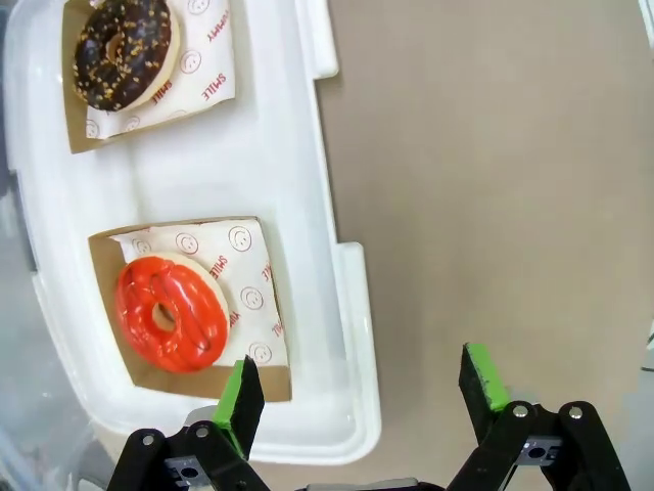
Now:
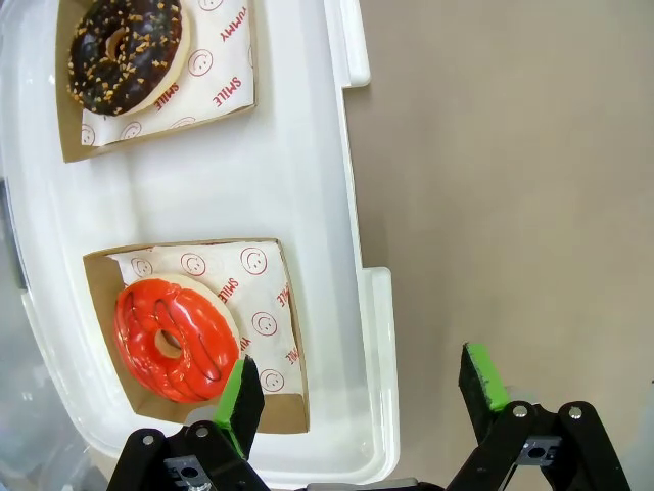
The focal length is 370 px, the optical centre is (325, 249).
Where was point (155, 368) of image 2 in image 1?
[151, 339]
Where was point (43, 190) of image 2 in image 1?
[53, 181]
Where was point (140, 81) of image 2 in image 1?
[136, 80]
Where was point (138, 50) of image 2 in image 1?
[133, 53]
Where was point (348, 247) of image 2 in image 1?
[324, 224]
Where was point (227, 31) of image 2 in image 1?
[213, 32]
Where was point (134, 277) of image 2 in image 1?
[134, 256]
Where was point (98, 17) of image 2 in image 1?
[98, 25]
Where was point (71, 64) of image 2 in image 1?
[75, 67]
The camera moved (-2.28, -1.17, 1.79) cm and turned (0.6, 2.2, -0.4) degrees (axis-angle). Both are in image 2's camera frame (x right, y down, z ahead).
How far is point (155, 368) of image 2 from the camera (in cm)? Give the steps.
In image 1: (151, 339)
Lens distortion: too large to triangulate
Depth by eye ≈ 22.1 cm
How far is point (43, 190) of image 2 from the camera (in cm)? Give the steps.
In image 1: (53, 181)
Lens distortion: too large to triangulate
Depth by eye ≈ 23.6 cm
